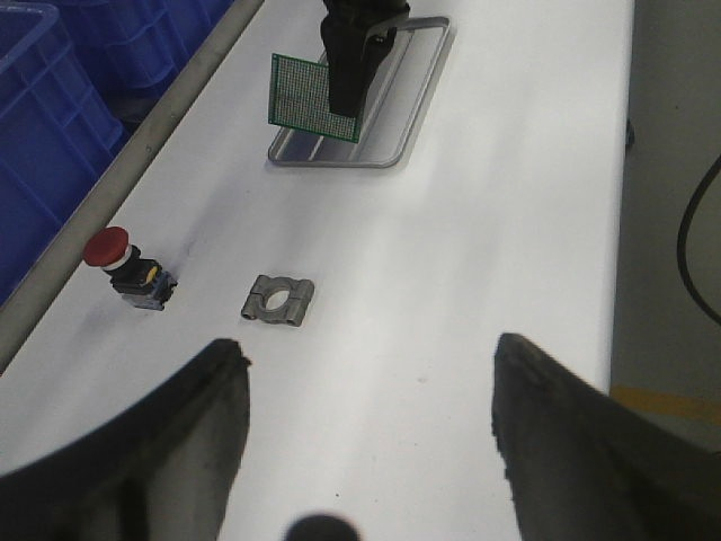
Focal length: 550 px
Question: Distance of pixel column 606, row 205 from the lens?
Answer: ~420 millimeters

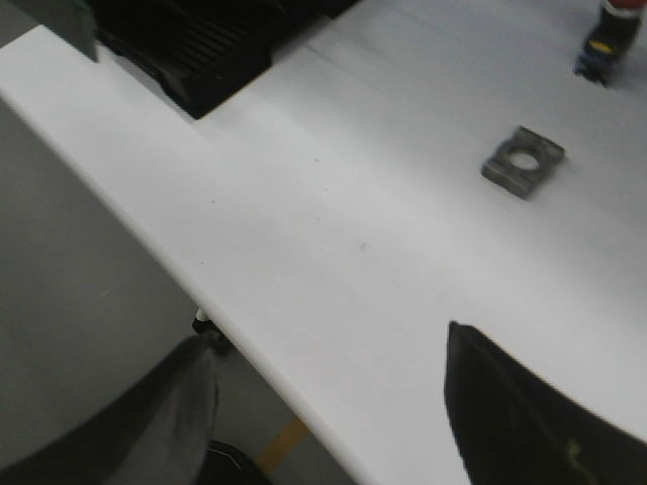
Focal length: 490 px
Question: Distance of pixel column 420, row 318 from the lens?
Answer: ~321 millimeters

